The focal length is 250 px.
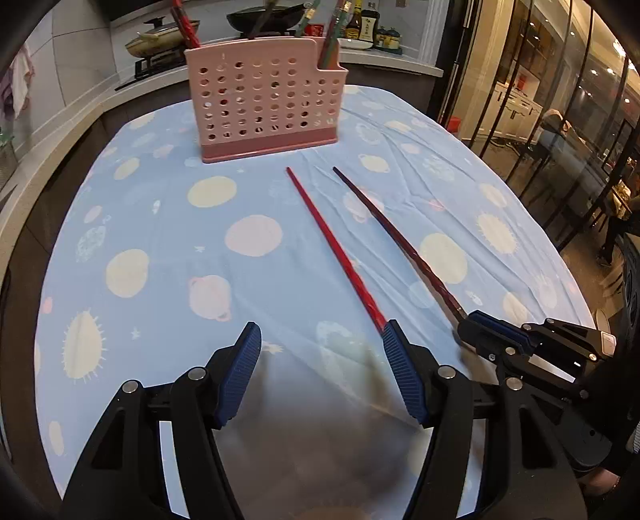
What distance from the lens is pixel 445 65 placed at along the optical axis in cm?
74.0

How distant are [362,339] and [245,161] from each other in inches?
9.16

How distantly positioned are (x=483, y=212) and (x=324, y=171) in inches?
8.01

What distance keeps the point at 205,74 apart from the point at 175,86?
0.580m

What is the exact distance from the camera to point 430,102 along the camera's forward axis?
89.5 cm

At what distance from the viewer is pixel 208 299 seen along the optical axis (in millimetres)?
165

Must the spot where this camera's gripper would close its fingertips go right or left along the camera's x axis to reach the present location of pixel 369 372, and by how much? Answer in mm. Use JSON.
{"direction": "right", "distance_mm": 32}

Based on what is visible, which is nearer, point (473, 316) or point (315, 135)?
point (473, 316)

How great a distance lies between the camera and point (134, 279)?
0.165 m

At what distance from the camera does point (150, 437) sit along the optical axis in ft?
0.159

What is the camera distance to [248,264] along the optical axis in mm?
186

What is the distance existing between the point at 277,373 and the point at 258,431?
41mm

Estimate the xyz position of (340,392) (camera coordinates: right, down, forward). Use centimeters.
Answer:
(1.2, 8.3, 13.8)

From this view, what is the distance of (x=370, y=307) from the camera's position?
171 millimetres

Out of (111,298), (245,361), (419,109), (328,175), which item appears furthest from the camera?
(419,109)

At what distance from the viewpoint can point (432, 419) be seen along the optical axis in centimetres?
6.0

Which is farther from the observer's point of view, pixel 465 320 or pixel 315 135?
pixel 315 135

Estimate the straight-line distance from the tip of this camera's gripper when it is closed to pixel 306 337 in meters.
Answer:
0.033

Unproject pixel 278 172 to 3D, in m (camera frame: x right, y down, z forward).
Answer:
(-0.047, -0.096, 0.257)

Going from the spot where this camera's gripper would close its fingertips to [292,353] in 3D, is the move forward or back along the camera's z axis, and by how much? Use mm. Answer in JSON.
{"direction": "forward", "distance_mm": 20}

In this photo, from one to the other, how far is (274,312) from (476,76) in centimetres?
235.4

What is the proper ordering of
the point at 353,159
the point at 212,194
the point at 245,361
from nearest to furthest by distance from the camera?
the point at 245,361 → the point at 212,194 → the point at 353,159

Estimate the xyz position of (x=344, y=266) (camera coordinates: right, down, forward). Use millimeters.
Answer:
(19, 5, 190)

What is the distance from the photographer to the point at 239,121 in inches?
9.43

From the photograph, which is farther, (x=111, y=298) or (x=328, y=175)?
(x=328, y=175)

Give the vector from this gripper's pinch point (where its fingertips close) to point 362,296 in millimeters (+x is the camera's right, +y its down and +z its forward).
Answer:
(31, -8, 46)

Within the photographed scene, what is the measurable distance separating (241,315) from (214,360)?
7.9 centimetres
